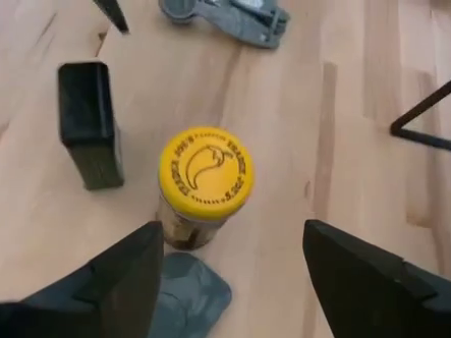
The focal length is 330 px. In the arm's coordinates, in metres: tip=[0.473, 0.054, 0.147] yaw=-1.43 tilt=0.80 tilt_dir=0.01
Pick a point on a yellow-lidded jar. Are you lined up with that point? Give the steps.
Yellow-lidded jar: at (205, 183)
Where the gripper would land if lowered straight down: (192, 291)
Gap right in the picture ≈ -0.006 m, ignoring height (the point only appears right of the landing spot because of the viewpoint)
Gap up in the picture ≈ 0.034 m
Picture right, in the arm's axes = (cos(yaw), sin(yaw)) = (cos(-1.43), sin(-1.43)) = (0.140, -0.990)
Picture up, in the arm's axes = (-sin(yaw), cos(yaw)) = (0.990, 0.140)
Move = gap right × picture right + gap up × picture up = -0.006 × (0.140, -0.990) + 0.034 × (0.990, 0.140) = (0.033, 0.011) m
Goal = tip + move = (0.473, 0.054) + (0.033, 0.011) = (0.506, 0.065) m
Distance to move = √(0.033² + 0.011²) = 0.035 m
Lined up (within 0.02 m)? 0.035 ≥ 0.02, so no
